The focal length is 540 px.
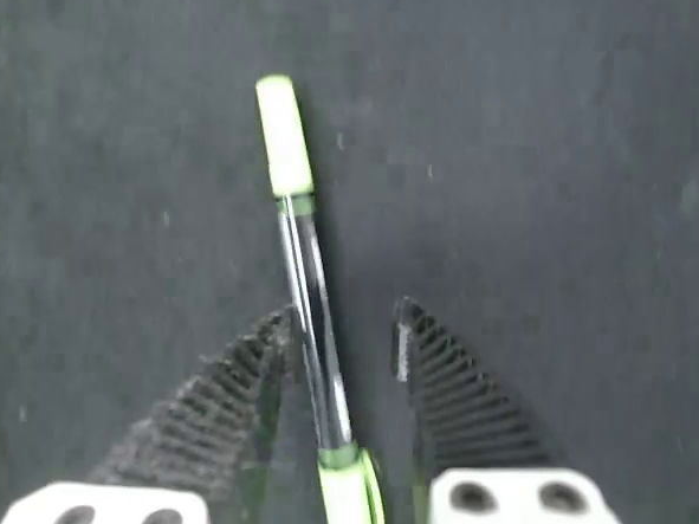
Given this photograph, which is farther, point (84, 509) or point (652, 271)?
point (652, 271)

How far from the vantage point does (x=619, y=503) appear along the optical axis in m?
0.169

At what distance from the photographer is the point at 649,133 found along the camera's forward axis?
0.154m

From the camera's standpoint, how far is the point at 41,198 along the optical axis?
142 mm

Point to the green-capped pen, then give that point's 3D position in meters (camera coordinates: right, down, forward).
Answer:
[308,271], at (-0.011, 0.003, 0.142)

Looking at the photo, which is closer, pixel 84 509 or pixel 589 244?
pixel 84 509

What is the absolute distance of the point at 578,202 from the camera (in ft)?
0.509

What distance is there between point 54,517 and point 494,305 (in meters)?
0.120

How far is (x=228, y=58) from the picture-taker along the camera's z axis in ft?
0.464

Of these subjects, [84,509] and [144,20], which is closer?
[84,509]

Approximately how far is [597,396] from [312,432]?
0.086m

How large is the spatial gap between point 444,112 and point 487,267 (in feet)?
0.150

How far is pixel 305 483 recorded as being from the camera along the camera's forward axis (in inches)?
6.25

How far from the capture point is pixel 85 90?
0.139 meters

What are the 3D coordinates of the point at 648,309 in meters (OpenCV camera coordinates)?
(0.089, 0.014, 0.162)

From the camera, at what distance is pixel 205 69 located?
0.141 meters

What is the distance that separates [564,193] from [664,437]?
0.083 m

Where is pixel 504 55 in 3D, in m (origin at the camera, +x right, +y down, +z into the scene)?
(0.043, -0.057, 0.148)
